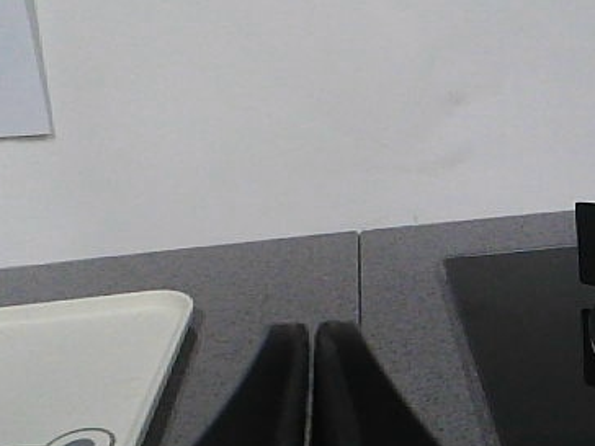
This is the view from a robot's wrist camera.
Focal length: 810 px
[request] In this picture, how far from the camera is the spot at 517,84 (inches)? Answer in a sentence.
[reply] The spot at 517,84 sits about 26.7 inches away.
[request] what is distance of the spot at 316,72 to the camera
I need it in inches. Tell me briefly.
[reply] 26.8 inches, roughly.
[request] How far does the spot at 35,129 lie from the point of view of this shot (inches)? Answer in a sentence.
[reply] It's 27.3 inches away.
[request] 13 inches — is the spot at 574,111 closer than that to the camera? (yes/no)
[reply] No.
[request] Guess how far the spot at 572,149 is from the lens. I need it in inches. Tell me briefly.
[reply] Roughly 27.3 inches.
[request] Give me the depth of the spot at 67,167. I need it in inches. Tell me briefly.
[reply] Roughly 28.1 inches from the viewpoint.
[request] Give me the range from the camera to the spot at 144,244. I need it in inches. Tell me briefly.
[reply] Somewhere near 28.9 inches.
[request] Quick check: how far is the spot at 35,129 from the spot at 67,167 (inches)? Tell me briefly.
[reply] Somewhere around 1.7 inches.
